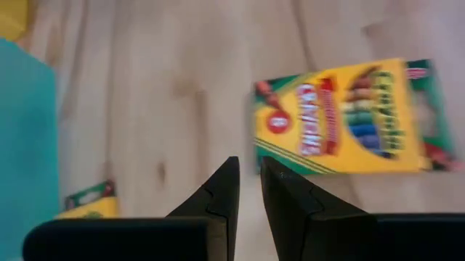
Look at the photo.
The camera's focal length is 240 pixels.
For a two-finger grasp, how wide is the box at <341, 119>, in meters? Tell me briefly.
Looks like 0.07 meters.

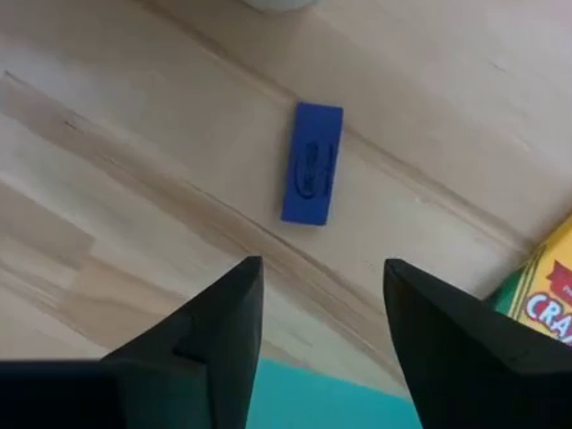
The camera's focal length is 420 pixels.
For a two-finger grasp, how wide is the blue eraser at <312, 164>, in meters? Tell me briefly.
Looks like 0.02 meters.

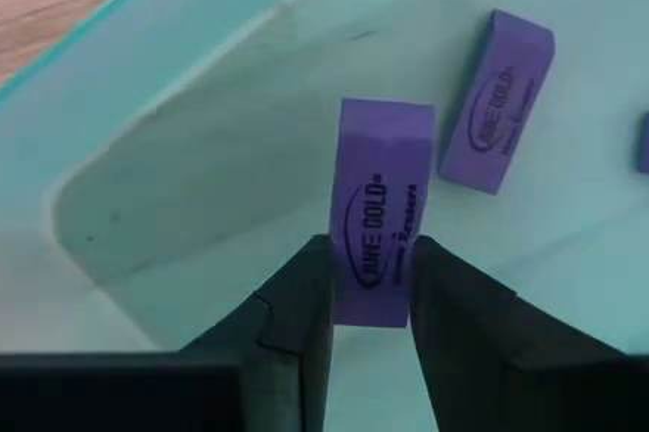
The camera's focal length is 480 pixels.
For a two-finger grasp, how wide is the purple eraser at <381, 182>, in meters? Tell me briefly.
Looks like 0.02 meters.

